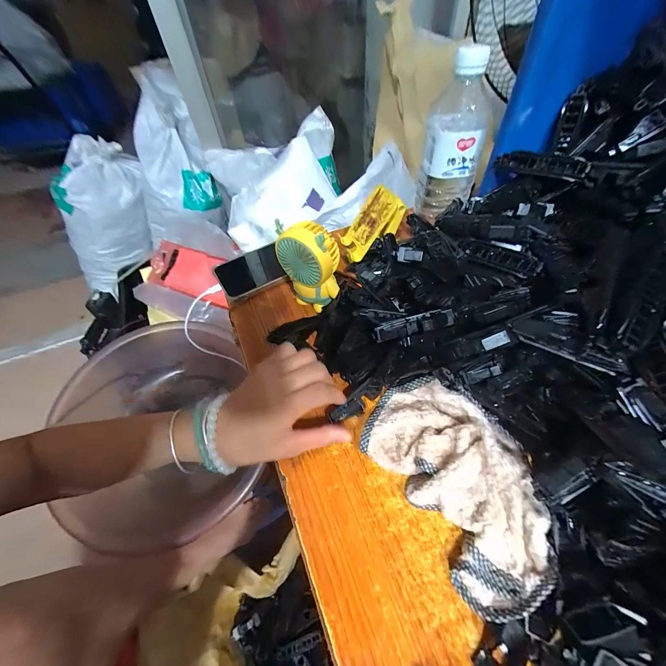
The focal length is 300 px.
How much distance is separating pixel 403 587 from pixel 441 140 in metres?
0.428

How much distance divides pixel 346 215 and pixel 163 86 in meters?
0.943

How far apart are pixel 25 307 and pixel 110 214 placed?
0.829 metres

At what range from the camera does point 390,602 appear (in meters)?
0.204

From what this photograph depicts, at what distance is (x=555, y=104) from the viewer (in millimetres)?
293

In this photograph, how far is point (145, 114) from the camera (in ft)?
3.112

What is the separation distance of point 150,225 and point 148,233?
0.034 metres

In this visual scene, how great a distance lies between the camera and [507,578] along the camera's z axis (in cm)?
19.9

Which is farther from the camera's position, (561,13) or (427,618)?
(561,13)

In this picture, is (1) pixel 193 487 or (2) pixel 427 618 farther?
(1) pixel 193 487

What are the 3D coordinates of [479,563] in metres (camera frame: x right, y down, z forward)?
(0.099, 0.157, 0.201)

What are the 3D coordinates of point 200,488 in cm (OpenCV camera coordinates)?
(-24.8, 29.3, 55.6)

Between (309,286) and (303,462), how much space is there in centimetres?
18.2

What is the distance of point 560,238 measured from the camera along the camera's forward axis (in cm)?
26.1

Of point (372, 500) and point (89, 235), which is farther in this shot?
point (89, 235)

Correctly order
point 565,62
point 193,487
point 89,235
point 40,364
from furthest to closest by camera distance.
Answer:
point 40,364, point 89,235, point 193,487, point 565,62

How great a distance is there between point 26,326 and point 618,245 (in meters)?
1.928

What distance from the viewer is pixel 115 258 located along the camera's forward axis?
105.9 centimetres

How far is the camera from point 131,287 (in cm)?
86.4

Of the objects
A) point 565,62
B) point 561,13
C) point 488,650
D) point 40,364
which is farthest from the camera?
point 40,364

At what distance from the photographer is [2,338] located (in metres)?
1.275

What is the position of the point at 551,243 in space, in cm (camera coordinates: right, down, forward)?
(19.2, -7.8, 26.0)

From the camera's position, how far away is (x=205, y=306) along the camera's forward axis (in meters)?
0.823
